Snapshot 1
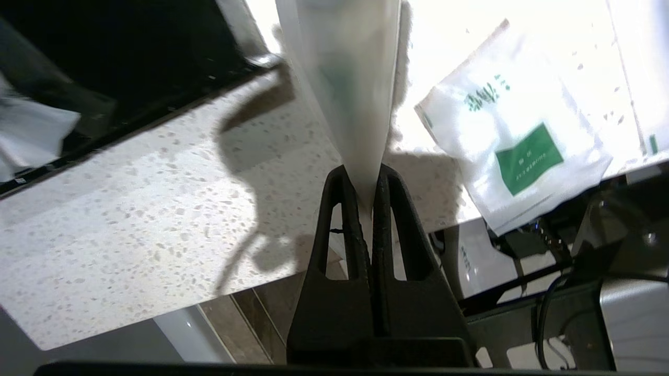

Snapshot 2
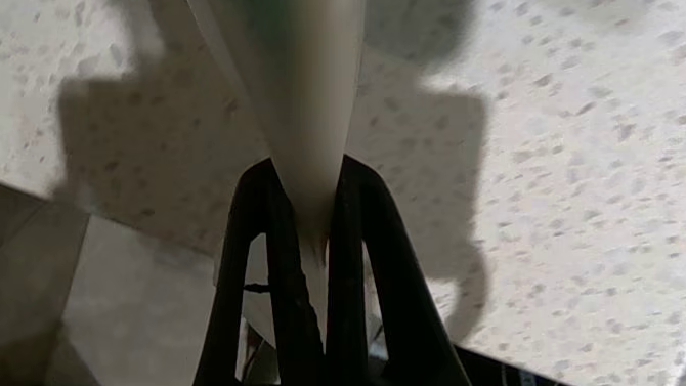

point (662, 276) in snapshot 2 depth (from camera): 8.0 inches
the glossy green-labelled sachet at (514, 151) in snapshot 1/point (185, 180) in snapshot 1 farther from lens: Point (185, 180) in snapshot 1
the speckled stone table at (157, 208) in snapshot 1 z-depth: 8.3 inches
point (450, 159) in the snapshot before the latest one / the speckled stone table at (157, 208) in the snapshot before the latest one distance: 7.0 inches
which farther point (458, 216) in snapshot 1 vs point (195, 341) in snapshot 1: Point (195, 341) in snapshot 1
